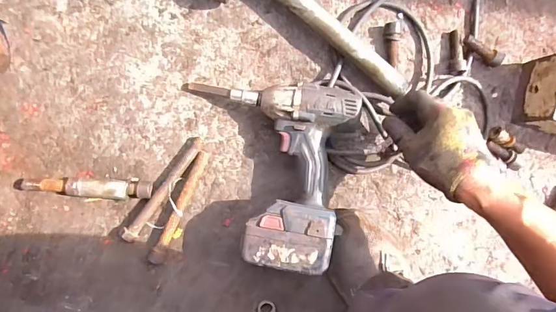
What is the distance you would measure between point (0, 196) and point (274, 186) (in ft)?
1.234

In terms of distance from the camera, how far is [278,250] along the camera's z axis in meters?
0.461

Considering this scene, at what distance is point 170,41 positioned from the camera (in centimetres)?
52.0

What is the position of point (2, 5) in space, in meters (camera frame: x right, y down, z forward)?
(-0.363, -0.198, 0.487)

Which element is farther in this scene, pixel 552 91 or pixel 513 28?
pixel 513 28

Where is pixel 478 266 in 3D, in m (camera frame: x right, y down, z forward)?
(0.318, 0.176, 0.585)

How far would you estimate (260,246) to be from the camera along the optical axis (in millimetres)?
462

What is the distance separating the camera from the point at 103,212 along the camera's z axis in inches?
20.40

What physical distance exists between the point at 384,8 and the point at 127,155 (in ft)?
1.423

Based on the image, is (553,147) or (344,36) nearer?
(344,36)

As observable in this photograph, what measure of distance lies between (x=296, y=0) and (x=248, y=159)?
23.0 cm

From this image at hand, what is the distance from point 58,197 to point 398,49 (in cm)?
53.6

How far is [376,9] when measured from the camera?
554 millimetres

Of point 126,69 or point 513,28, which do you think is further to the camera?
point 513,28

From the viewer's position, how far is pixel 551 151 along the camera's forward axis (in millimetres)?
603

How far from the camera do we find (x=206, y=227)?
52.7 cm

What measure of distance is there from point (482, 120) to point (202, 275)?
0.487 meters

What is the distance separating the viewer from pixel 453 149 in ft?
1.310

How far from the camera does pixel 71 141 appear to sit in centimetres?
50.7

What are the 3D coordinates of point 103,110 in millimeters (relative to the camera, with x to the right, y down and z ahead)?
(-242, -64, 513)

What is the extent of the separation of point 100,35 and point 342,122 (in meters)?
0.351
